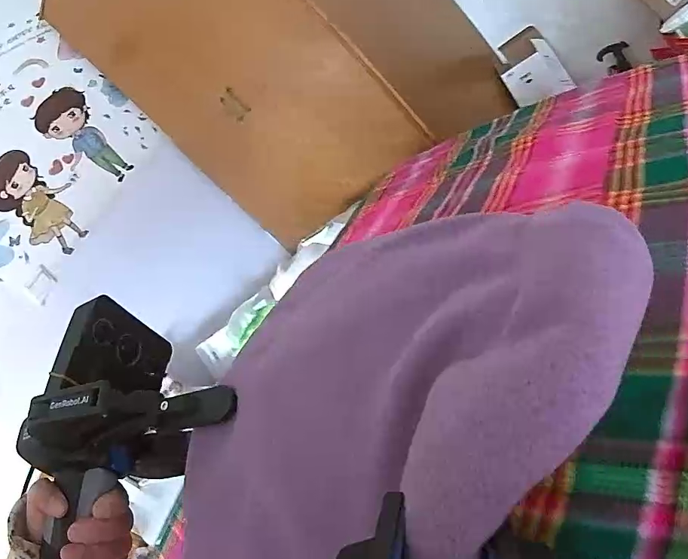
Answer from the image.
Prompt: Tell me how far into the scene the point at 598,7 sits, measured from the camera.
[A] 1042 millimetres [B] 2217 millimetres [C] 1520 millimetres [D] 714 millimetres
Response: [A]

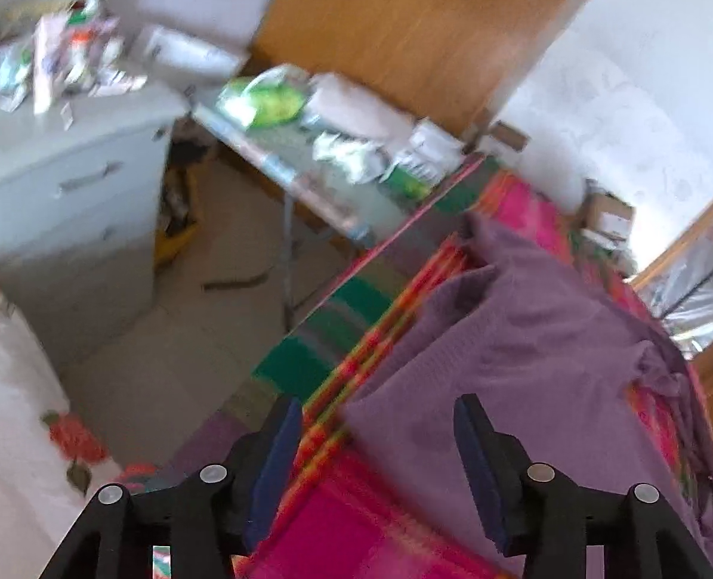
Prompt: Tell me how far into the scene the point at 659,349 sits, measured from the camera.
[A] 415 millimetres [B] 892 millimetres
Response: [A]

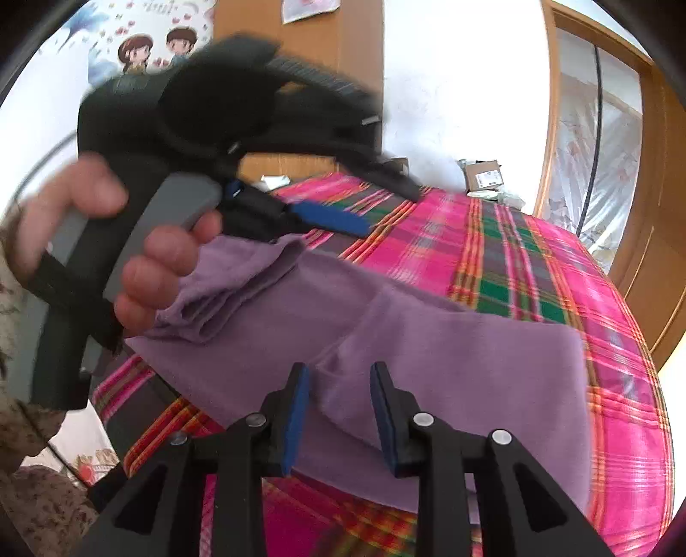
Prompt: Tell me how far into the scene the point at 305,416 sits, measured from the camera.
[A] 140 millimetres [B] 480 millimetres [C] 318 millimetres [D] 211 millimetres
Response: [A]

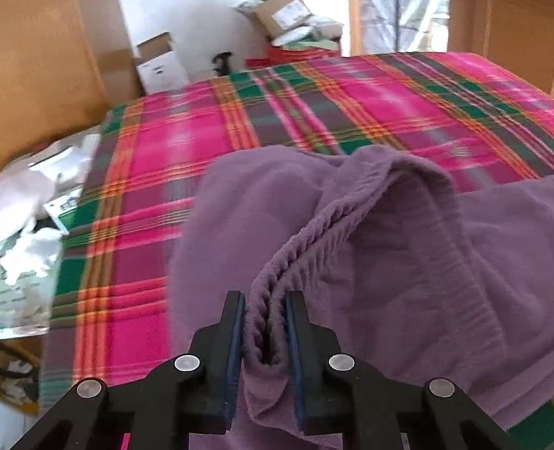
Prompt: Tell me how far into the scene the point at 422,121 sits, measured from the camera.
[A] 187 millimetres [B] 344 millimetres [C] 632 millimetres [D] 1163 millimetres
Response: [B]

